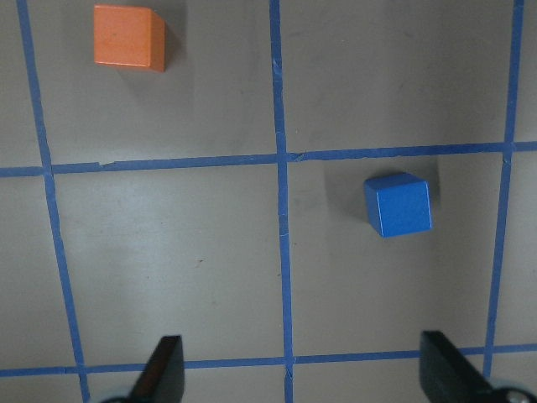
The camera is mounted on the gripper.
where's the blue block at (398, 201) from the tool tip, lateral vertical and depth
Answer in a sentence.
To land the fingertips on the blue block at (398, 201), translate the gripper 108 millimeters to the right, 39 millimeters up and 210 millimeters forward.
